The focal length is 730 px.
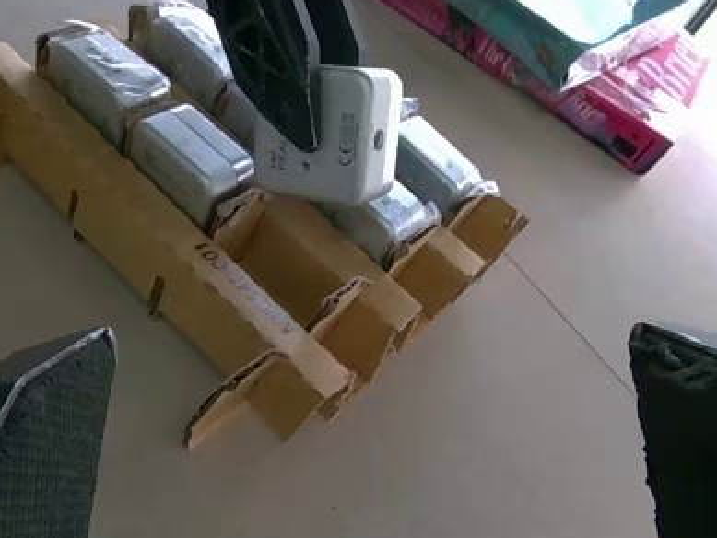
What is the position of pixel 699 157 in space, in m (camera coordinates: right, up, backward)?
(0.231, 0.076, -0.515)

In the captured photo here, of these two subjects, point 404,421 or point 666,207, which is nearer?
point 404,421

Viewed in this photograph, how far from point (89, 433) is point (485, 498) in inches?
8.29

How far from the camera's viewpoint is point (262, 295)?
0.245 m

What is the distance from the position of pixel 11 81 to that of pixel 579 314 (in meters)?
0.271

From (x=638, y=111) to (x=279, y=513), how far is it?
1.110 feet

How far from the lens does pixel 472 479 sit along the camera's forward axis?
0.276 m

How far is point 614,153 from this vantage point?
0.466 m

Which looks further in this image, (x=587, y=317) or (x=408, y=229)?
(x=587, y=317)

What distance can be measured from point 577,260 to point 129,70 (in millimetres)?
245

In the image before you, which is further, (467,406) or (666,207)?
(666,207)

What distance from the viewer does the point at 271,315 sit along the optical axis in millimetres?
241

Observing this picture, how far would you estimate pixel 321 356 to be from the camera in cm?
23.7

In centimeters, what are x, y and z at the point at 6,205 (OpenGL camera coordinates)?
(-13.4, 2.4, -26.7)

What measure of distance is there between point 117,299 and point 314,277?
2.89 inches

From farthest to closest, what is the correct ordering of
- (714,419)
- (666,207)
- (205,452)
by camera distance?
(666,207) > (205,452) > (714,419)

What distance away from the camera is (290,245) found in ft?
0.887

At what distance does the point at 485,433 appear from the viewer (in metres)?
0.292

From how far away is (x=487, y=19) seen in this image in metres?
0.435

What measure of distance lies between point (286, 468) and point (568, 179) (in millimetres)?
268

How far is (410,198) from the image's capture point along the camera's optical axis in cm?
28.4

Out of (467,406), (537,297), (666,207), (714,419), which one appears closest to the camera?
(714,419)

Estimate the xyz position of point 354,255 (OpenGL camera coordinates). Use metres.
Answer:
(-0.002, 0.005, -0.271)
